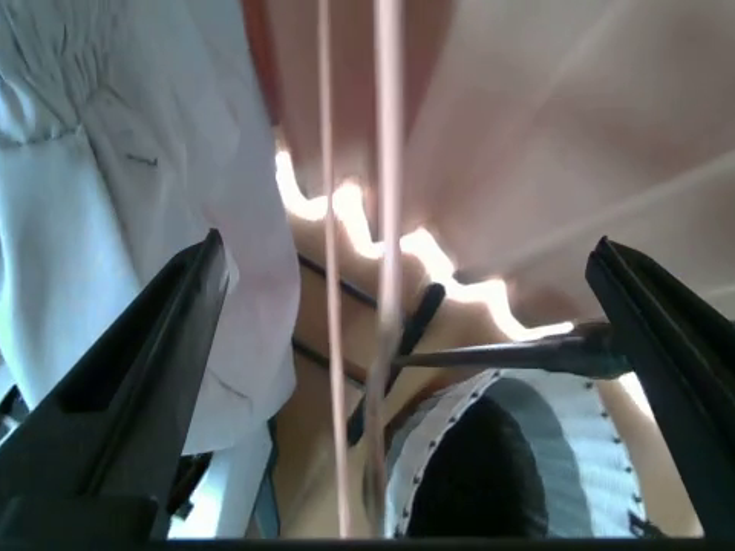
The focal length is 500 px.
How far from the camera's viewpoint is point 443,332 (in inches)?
42.20

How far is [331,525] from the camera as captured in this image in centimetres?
100.7

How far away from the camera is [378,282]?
108.8 centimetres

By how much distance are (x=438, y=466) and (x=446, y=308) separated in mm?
321

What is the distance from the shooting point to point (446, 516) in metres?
0.936

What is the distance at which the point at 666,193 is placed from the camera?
51.1 centimetres

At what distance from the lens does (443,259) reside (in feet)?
3.560

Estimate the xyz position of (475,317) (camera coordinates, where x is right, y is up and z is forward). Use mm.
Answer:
(234, -91, 1080)

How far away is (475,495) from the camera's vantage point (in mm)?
945

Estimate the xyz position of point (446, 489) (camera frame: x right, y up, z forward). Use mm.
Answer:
(150, -405, 941)

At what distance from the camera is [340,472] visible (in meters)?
1.018

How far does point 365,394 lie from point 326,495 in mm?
216

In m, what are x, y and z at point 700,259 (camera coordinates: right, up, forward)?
(0.397, 0.019, 0.585)

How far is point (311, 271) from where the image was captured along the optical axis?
3.473 ft
